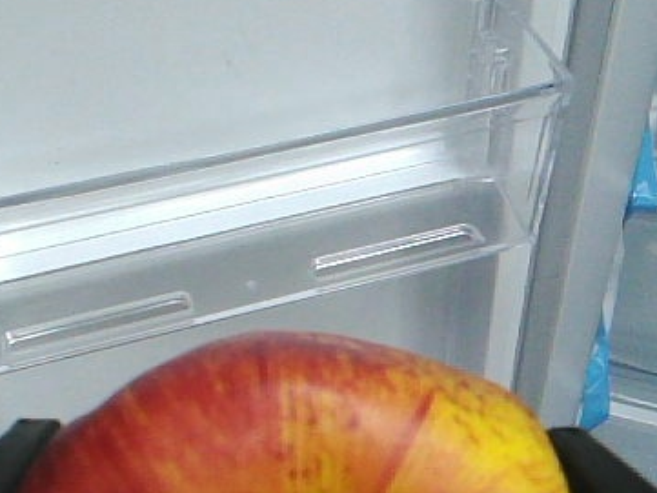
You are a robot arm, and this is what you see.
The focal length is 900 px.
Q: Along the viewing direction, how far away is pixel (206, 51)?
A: 37.0 cm
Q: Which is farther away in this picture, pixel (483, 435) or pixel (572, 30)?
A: pixel (572, 30)
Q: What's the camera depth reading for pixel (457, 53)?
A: 40.5 cm
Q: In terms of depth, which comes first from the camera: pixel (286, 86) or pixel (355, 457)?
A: pixel (355, 457)
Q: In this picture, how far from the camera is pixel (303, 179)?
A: 41.1 cm
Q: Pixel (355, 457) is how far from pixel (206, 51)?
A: 30.1 cm
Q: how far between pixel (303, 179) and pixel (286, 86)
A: 4.4 cm
